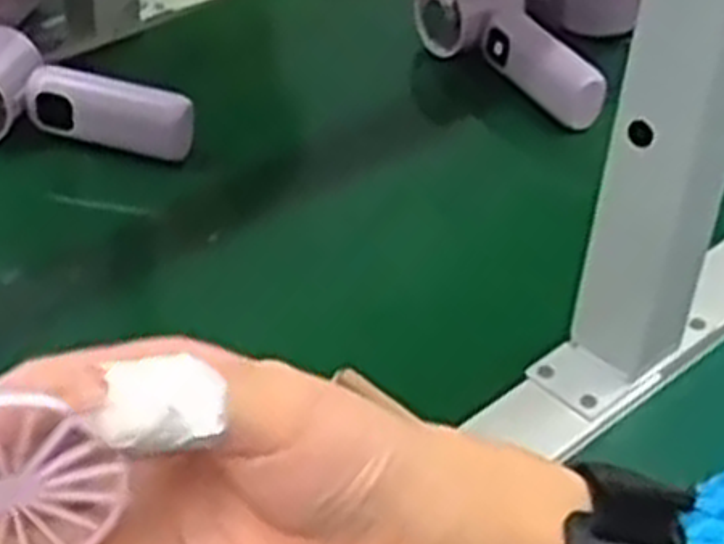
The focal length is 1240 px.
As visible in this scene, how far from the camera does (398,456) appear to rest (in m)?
0.310

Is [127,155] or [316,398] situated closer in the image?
[316,398]

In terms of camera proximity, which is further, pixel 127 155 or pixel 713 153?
pixel 127 155

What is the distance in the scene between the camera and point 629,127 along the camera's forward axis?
1.724 feet

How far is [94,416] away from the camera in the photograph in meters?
0.253

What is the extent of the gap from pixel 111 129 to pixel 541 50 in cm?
27.4

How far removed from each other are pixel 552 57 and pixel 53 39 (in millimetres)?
336

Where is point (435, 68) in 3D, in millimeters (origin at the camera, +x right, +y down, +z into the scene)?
(50, -141, 856)

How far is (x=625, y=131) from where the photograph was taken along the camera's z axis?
53.0cm

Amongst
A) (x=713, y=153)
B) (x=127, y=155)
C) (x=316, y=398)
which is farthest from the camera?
(x=127, y=155)

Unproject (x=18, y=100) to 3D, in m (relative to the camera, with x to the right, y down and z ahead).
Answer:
(-0.202, -0.100, 0.713)

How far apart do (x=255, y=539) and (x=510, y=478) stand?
0.069 m

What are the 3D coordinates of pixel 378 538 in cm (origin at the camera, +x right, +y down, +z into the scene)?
(0.4, 6.6, 31.2)

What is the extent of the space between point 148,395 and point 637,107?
1.037 ft

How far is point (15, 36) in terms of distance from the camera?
0.725 m

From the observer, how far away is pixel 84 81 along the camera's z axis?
2.306 feet

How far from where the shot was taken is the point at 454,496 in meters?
0.314

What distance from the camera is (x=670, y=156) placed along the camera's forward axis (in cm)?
52.4

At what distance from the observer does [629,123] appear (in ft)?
1.717

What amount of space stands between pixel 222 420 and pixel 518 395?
324 millimetres

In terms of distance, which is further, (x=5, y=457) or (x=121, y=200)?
(x=121, y=200)

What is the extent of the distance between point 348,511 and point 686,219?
28.6cm

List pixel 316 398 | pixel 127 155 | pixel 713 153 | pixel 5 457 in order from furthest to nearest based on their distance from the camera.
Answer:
1. pixel 127 155
2. pixel 713 153
3. pixel 316 398
4. pixel 5 457
